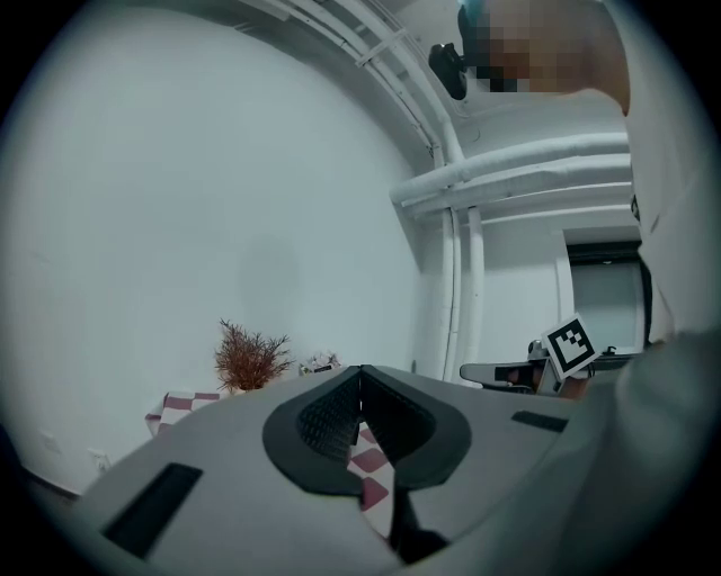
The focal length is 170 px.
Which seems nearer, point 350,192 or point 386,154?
point 350,192

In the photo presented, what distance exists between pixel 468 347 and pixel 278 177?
1.322 metres

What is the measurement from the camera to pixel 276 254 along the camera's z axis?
61.4 cm

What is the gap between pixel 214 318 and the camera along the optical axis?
17.89 inches

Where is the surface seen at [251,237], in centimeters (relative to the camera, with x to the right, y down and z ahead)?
(-38.8, -17.6, 54.7)

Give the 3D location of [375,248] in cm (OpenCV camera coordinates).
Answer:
(10.4, -23.6, 103.3)

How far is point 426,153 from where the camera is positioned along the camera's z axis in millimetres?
1492

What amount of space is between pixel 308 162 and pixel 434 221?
1195 millimetres

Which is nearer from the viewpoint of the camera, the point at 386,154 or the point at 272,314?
the point at 272,314

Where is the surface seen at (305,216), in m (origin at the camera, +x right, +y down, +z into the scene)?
(-0.233, -0.308, 0.702)

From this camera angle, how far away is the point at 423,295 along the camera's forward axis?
1.441 meters

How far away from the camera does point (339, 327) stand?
0.819 meters

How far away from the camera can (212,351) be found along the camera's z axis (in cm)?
44.0

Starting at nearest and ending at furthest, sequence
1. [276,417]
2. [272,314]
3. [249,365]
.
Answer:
[276,417], [249,365], [272,314]

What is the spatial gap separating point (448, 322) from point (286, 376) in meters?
0.970

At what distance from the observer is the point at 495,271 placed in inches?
41.56

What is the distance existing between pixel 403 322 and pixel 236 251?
1131 mm

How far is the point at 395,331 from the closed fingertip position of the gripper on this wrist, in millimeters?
1115

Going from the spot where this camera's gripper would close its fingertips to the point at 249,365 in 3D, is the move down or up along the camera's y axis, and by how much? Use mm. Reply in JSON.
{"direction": "down", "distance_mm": 188}

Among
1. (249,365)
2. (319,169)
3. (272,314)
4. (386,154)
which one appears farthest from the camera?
(386,154)

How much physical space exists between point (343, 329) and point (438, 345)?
2.138 ft

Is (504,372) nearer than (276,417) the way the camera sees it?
No

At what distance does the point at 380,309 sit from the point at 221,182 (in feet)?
3.289

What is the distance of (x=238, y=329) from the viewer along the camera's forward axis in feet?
1.657

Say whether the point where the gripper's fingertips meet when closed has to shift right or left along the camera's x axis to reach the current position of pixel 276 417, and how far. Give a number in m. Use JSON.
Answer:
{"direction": "left", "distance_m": 0.039}

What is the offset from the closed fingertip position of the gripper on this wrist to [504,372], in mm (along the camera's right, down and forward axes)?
(174, 56, 51)

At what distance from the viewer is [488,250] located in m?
1.112
